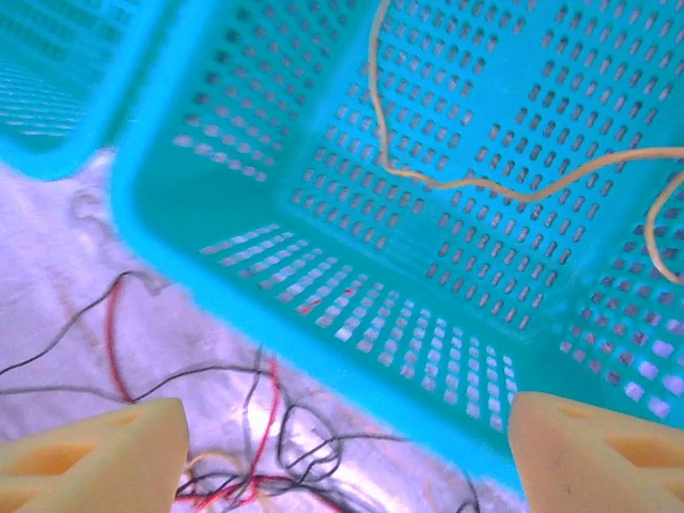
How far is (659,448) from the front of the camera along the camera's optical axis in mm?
70

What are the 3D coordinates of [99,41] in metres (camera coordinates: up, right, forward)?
(0.154, -0.174, 0.295)

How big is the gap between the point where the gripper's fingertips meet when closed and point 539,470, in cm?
4.0

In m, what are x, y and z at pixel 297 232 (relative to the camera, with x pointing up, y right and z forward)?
(0.015, -0.029, 0.261)

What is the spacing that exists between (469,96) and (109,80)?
0.630 ft

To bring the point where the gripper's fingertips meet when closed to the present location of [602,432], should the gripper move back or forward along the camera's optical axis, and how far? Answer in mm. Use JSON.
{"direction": "back", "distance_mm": 22}

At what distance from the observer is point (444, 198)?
25.4 cm

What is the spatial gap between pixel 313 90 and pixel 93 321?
231mm

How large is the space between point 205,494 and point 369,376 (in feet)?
0.682

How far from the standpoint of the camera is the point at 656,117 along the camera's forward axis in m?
0.232

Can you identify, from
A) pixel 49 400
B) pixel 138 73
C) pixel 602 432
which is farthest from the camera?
pixel 49 400

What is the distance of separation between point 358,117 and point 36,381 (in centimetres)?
31.2

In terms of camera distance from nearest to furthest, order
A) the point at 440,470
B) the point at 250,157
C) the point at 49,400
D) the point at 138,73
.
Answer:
the point at 138,73 → the point at 250,157 → the point at 440,470 → the point at 49,400

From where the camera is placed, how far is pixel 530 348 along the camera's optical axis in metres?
0.245

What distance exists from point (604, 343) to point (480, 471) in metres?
0.097

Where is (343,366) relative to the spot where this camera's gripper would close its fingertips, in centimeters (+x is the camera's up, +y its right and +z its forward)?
(-0.8, -0.1, 7.2)

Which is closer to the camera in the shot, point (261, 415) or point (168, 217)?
point (168, 217)

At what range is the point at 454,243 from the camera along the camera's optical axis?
25.4 centimetres

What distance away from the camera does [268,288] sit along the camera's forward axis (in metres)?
0.188

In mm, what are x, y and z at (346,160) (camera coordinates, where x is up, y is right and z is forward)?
(61, 2, 267)

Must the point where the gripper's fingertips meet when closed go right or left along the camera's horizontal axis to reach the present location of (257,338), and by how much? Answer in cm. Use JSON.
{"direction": "left", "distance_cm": 3.7}

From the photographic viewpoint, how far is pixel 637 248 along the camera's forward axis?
0.214 meters

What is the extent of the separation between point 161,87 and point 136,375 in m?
0.216

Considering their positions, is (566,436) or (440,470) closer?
(566,436)

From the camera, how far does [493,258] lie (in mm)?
251

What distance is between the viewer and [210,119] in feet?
0.656

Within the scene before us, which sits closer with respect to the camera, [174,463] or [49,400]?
[174,463]
